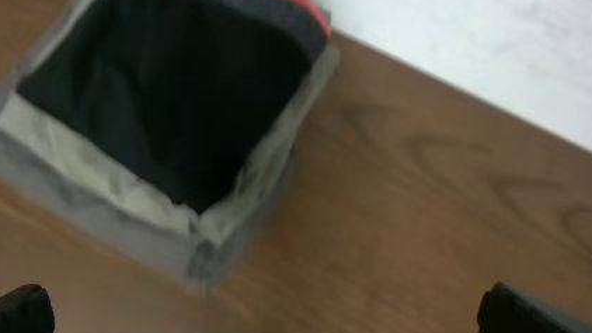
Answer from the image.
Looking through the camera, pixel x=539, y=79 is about 53 cm away.
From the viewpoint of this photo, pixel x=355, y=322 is 46 cm away.
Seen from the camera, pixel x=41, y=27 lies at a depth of 47 cm.
